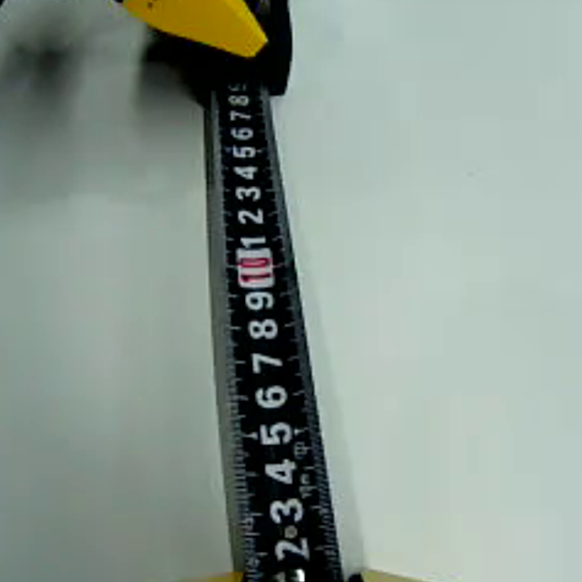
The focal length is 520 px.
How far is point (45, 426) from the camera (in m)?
0.15
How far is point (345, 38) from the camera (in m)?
0.22
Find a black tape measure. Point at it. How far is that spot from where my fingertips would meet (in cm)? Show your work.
Where the fingertips would meet: pixel (301, 569), depth: about 12.5 cm
Black tape measure: pixel (278, 494), depth: about 12.1 cm
Forward = object depth - fingertip depth = 12.1 - 12.5 = -0.4 cm
Right of the fingertips: about -0.6 cm
Down from the fingertips: about -2.2 cm
Total distance = sqrt(forward^2 + right^2 + down^2) = sqrt((-0.4)^2 + (-0.6)^2 + (-2.2)^2) = 2.3 cm
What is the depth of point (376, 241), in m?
0.17
